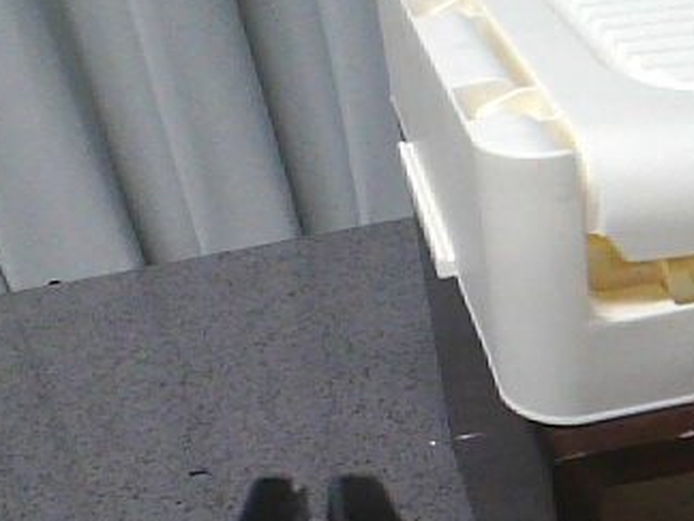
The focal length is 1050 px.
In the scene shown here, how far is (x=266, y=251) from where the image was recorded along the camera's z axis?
2.565 feet

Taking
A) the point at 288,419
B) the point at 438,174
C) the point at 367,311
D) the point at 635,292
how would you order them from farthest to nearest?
1. the point at 367,311
2. the point at 288,419
3. the point at 438,174
4. the point at 635,292

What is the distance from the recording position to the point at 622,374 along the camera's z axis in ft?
0.816

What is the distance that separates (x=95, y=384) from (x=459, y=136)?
1.535 feet

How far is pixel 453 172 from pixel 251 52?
1.606 feet

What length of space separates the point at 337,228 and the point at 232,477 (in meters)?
0.295

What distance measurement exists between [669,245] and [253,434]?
0.400m

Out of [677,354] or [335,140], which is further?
[335,140]

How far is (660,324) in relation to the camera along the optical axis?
0.244 metres

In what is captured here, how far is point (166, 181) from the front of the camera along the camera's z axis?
2.546 ft

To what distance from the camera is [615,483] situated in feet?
0.847

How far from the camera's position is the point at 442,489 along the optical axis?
0.539 m

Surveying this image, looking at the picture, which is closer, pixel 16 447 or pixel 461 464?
pixel 461 464

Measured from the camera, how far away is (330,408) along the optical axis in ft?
2.003

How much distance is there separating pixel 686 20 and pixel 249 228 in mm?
517

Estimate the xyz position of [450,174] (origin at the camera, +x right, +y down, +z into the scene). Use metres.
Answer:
(0.028, -0.024, 0.290)

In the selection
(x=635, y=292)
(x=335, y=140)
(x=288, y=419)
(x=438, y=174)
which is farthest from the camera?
(x=335, y=140)

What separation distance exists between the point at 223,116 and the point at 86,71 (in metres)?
0.100

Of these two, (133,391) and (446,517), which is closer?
(446,517)

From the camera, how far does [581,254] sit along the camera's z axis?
238 millimetres

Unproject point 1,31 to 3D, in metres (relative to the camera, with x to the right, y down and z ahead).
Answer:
(-0.229, -0.152, 0.696)

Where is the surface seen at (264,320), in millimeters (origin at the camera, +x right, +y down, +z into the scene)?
(-55, 40, 703)

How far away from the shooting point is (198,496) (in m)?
0.567
